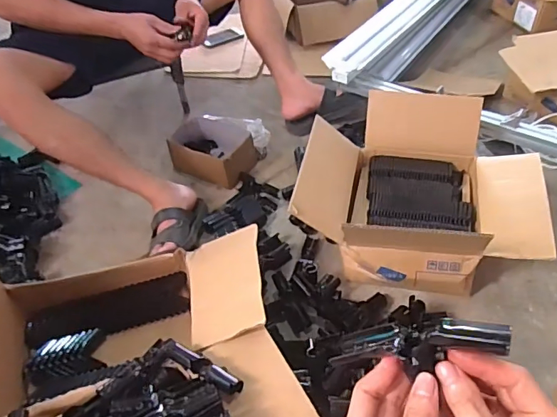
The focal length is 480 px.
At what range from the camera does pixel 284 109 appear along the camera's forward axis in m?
1.399

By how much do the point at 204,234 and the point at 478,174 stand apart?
2.133ft

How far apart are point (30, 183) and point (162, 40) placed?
50.1 centimetres

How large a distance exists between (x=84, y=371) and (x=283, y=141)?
0.775 metres

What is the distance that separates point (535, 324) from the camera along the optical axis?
2.950ft

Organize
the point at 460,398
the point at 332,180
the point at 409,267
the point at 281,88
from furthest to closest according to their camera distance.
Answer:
1. the point at 281,88
2. the point at 332,180
3. the point at 409,267
4. the point at 460,398

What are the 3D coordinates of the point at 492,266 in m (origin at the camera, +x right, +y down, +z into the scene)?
(0.472, 0.128, 1.001)

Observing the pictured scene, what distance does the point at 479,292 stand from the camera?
969 mm

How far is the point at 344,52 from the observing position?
51.50 inches

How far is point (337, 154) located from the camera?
3.479ft

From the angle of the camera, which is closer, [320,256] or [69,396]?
[69,396]

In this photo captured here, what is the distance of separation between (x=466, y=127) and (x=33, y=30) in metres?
1.040

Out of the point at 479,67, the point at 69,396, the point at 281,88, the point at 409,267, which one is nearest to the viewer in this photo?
the point at 69,396

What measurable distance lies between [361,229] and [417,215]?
0.244 m

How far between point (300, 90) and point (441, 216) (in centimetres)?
59.2

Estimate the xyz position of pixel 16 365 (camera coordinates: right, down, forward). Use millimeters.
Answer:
(-450, 275, 890)

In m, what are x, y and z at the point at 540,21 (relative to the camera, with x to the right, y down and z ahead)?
(0.950, -0.677, 1.641)

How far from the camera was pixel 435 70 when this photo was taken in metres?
1.560

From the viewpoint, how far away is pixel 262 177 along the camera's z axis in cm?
129.7

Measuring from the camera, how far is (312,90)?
54.13 inches

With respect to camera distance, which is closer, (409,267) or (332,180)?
(409,267)

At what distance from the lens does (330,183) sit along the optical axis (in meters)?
1.016
